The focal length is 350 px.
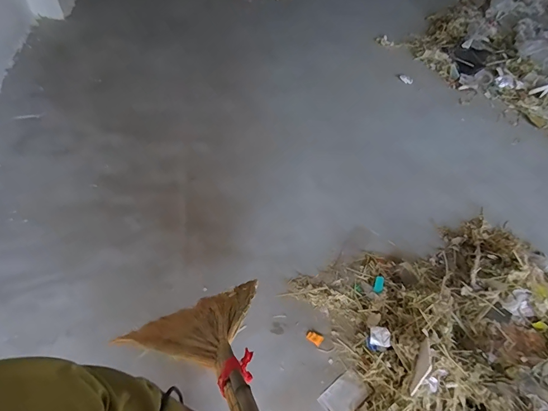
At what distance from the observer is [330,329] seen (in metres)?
1.353

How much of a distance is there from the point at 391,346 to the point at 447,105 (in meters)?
1.669

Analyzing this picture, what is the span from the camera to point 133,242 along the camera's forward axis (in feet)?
5.290

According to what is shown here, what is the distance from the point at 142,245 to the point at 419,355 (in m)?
1.211

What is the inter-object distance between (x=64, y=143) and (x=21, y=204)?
1.209 ft

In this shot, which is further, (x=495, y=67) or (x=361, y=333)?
(x=495, y=67)

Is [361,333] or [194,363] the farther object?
[361,333]

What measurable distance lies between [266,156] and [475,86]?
140.7 centimetres

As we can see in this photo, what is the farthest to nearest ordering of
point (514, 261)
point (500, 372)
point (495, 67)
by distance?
point (495, 67) > point (514, 261) > point (500, 372)

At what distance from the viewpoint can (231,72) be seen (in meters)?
2.294

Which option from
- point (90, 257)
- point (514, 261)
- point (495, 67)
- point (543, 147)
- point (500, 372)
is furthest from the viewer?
point (495, 67)

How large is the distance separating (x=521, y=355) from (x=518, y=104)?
5.345 ft

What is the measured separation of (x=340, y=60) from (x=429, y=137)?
820 mm

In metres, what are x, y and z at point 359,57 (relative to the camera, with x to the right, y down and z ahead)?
(0.595, -1.028, 2.442)

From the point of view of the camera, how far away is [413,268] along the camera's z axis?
143.8 centimetres

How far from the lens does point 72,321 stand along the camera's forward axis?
4.167ft

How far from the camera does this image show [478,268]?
1.442 m

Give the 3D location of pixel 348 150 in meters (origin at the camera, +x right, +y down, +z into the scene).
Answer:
(0.512, -0.376, 2.398)

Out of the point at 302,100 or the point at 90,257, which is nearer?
the point at 90,257

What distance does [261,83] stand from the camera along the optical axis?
2.410 m

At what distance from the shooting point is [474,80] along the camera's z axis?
7.398ft

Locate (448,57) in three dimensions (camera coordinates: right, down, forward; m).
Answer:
(1.165, -0.987, 2.345)

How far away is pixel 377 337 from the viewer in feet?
4.127
